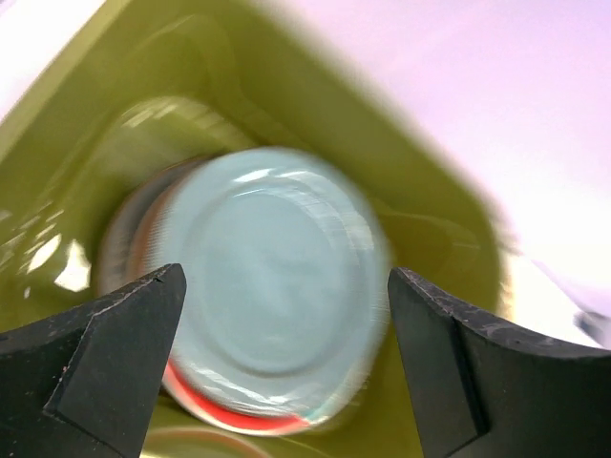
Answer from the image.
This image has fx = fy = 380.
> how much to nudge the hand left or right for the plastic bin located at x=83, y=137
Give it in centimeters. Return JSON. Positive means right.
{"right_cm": -15.3}
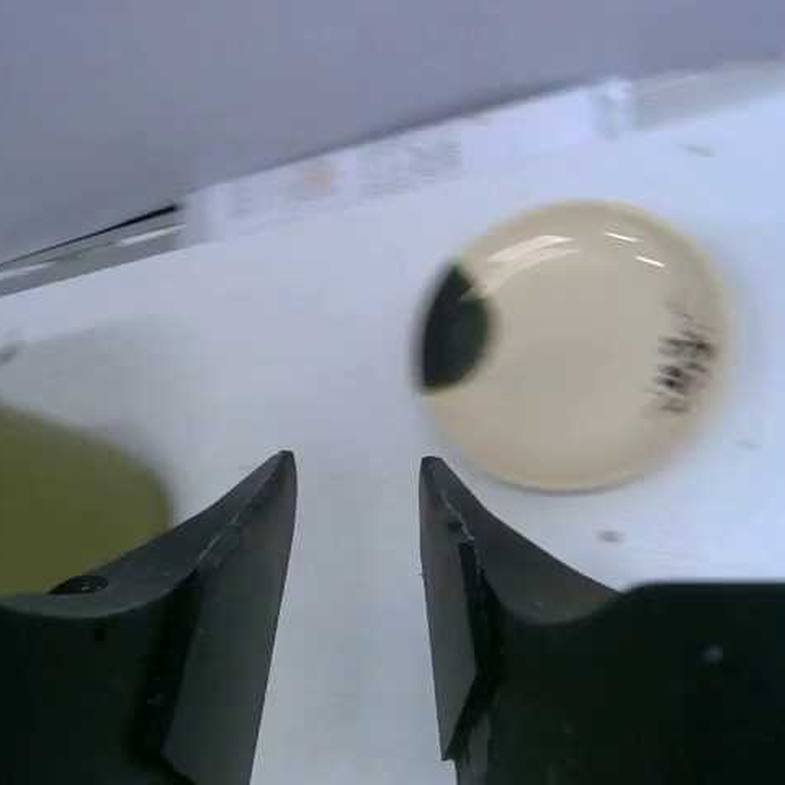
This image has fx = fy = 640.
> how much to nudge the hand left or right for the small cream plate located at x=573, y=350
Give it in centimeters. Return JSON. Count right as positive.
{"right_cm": 10.1}
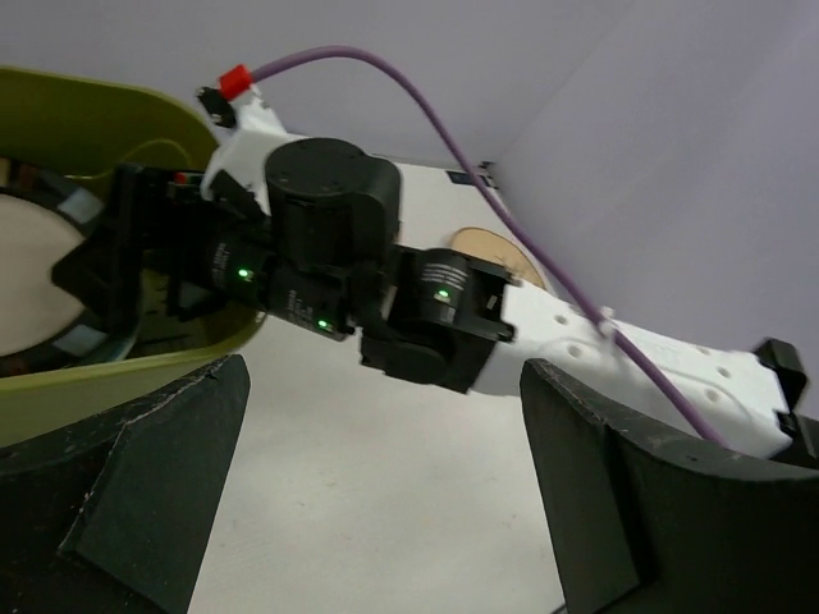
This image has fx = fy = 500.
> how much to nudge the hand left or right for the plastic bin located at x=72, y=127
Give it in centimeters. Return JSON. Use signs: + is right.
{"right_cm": -28.7}
